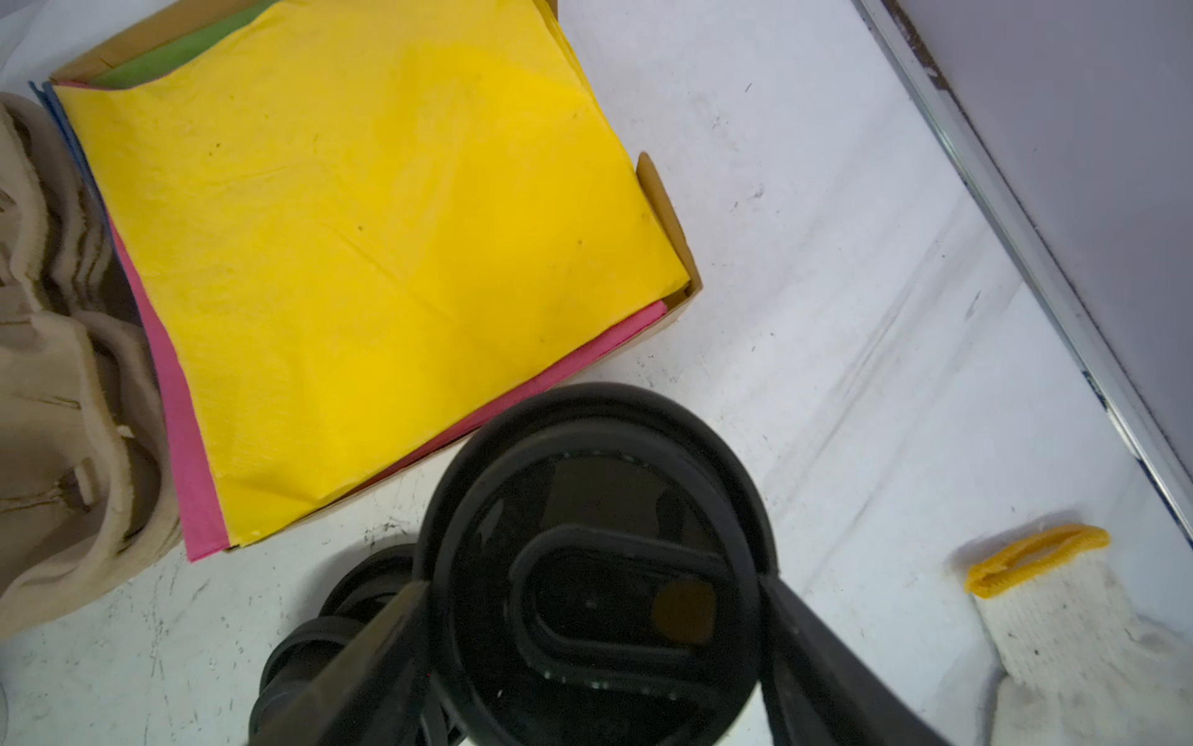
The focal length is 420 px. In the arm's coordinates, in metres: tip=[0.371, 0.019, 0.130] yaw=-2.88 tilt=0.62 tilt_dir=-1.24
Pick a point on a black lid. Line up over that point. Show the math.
Black lid: at (595, 580)
Going straight down, the gripper lands at: (592, 603)
Error right in the image ≈ 0.002 m
Error up in the image ≈ 0.006 m
Image right, in the arm's axes = (cos(yaw), sin(yaw)) = (cos(-2.88), sin(-2.88)) = (-0.966, -0.259)
Image up, in the arm's axes = (-sin(yaw), cos(yaw)) = (0.259, -0.966)
Move = error right × image right + error up × image up = 0.002 × (-0.966, -0.259) + 0.006 × (0.259, -0.966) = (0.000, -0.006) m
New position = tip + move = (0.371, 0.019) + (0.000, -0.006) = (0.371, 0.013) m
Length of the move = √(0.000² + (-0.006)²) = 0.006 m
Lined up already (within 0.02 m)? 0.006 < 0.02, so yes
